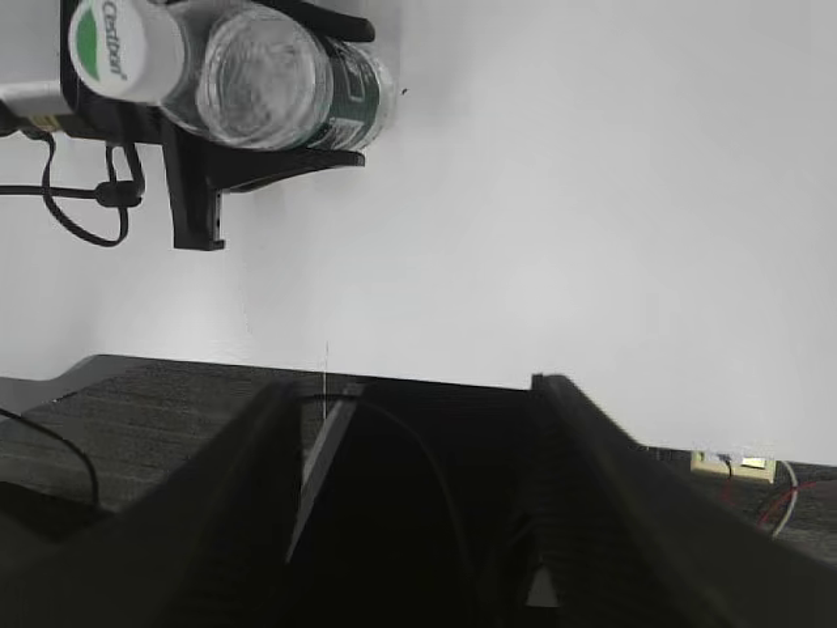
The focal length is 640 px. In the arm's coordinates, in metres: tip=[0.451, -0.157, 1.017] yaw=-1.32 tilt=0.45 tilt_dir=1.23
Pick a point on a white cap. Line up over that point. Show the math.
White cap: pixel (126, 42)
Going straight down, the gripper lands at: (574, 262)
Error right in the picture ≈ -0.119 m
Error up in the picture ≈ 0.086 m
Picture right, in the arm's axes = (cos(yaw), sin(yaw)) = (cos(-1.32), sin(-1.32)) = (0.248, -0.969)
Picture up, in the arm's axes = (-sin(yaw), cos(yaw)) = (0.969, 0.248)
Move = error right · picture right + error up · picture up = -0.119 · (0.248, -0.969) + 0.086 · (0.969, 0.248) = (0.054, 0.137) m
New position = tip + move = (0.451, -0.157) + (0.054, 0.137) = (0.505, -0.020) m
Length of the move = √(0.054² + 0.137²) = 0.147 m
Already lined up (within 0.02 m)? 0.147 ≥ 0.02, so no
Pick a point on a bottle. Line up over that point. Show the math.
Bottle: pixel (237, 72)
Going straight down, the gripper lands at: (574, 262)
Error right in the picture ≈ -0.114 m
Error up in the picture ≈ 0.084 m
Picture right, in the arm's axes = (cos(yaw), sin(yaw)) = (cos(-1.32), sin(-1.32)) = (0.248, -0.969)
Picture up, in the arm's axes = (-sin(yaw), cos(yaw)) = (0.969, 0.248)
Move = error right · picture right + error up · picture up = -0.114 · (0.248, -0.969) + 0.084 · (0.969, 0.248) = (0.053, 0.131) m
New position = tip + move = (0.451, -0.157) + (0.053, 0.131) = (0.504, -0.026) m
Length of the move = √(0.053² + 0.131²) = 0.141 m
Already lined up (within 0.02 m)? 0.141 ≥ 0.02, so no
